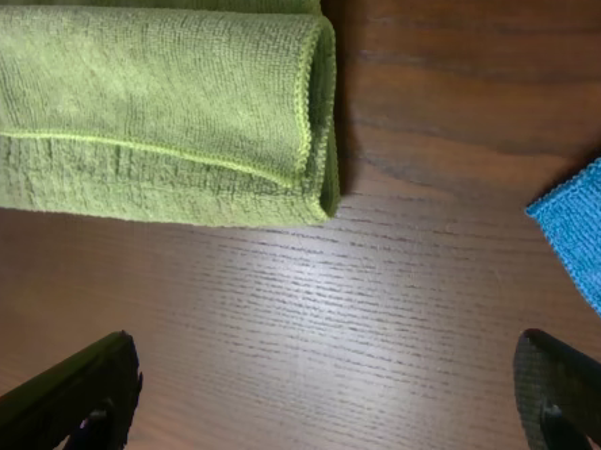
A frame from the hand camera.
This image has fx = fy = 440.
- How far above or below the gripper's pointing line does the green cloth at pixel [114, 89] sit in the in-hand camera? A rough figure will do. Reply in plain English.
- Looks like 4 cm up.
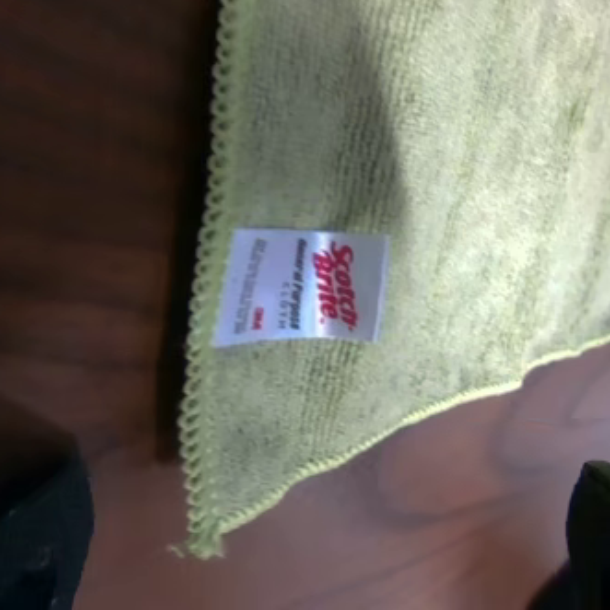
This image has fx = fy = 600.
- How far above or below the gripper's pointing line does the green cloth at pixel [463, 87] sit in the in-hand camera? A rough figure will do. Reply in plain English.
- Looks like 5 cm up.
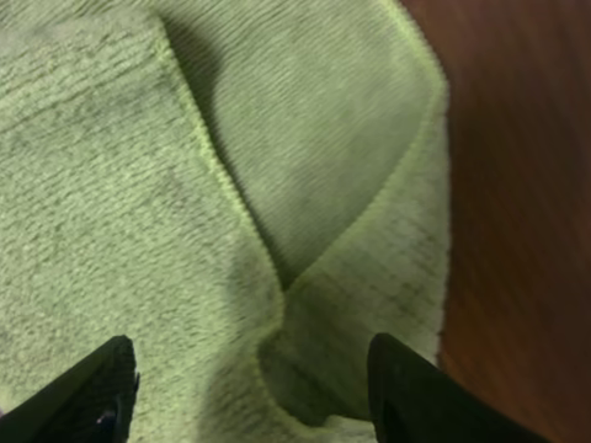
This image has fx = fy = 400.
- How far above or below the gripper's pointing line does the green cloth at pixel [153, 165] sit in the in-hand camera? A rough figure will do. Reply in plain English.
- Looks like 3 cm up.
